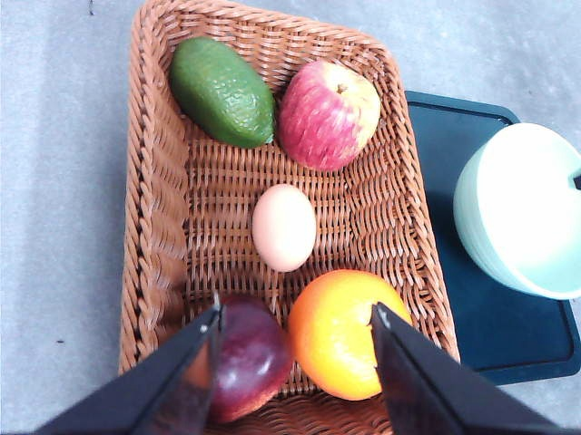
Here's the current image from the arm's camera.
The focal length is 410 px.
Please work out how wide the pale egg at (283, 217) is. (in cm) 4.2 centimetres
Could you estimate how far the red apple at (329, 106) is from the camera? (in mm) 271 millimetres
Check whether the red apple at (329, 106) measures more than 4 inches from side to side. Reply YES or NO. NO
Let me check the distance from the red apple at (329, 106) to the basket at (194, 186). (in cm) 11.1 centimetres
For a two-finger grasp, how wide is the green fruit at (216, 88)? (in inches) 2.1 inches
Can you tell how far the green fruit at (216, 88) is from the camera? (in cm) 26.7 centimetres
